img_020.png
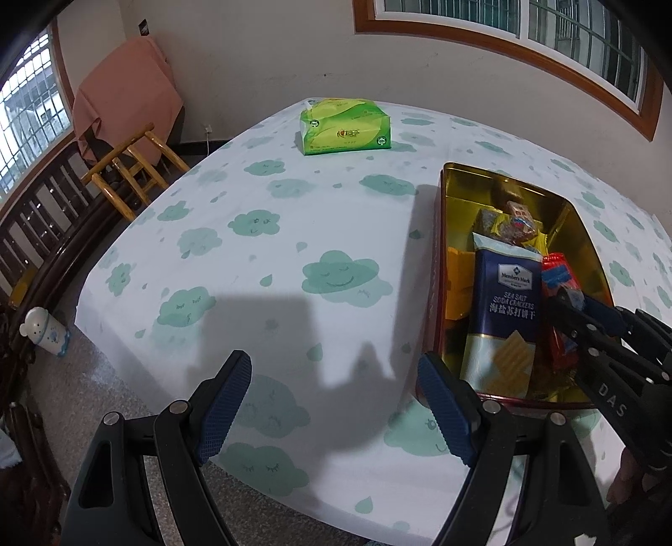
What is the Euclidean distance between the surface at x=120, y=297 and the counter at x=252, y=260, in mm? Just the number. 183
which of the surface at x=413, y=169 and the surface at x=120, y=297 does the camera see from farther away surface at x=413, y=169
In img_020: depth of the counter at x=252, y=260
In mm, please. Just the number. 243
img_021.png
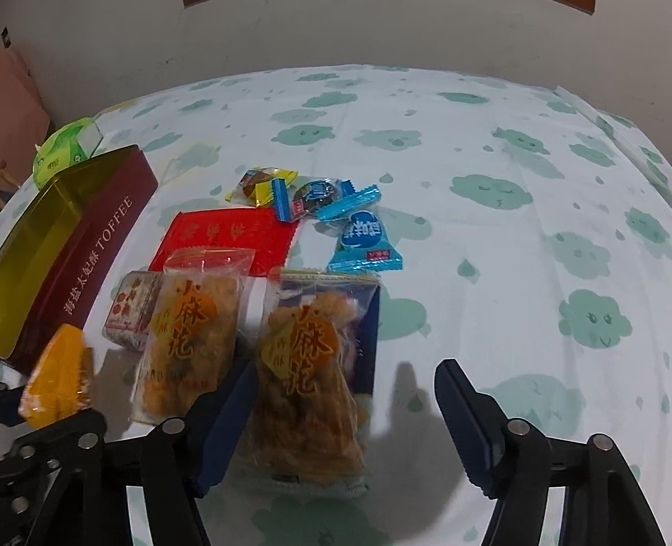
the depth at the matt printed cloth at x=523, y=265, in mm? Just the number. 184
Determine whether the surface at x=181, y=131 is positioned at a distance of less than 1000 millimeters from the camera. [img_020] Nope
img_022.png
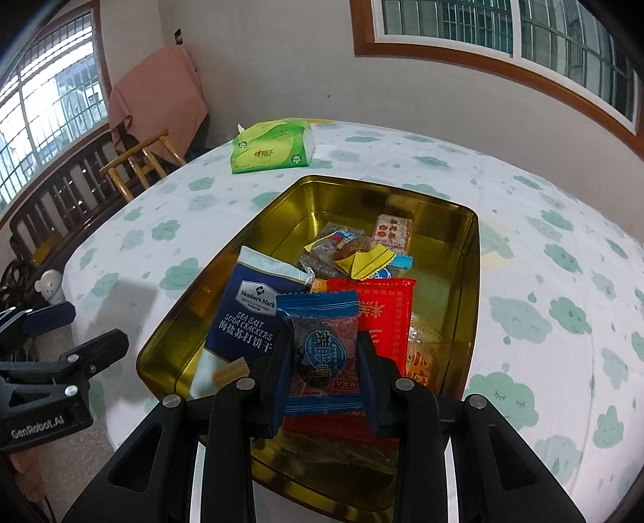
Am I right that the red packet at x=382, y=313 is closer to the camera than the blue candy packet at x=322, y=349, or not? Nope
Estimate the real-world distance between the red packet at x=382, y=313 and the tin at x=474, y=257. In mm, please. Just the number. 85
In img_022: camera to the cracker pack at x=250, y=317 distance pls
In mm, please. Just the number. 136
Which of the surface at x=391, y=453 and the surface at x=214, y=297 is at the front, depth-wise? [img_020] surface at x=391, y=453
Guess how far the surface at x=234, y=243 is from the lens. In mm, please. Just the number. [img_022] 183
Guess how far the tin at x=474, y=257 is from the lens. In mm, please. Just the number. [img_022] 156
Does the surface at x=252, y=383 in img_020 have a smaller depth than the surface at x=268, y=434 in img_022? Nope
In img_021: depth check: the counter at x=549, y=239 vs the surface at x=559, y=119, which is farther surface at x=559, y=119
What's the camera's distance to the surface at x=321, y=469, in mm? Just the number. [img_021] 107
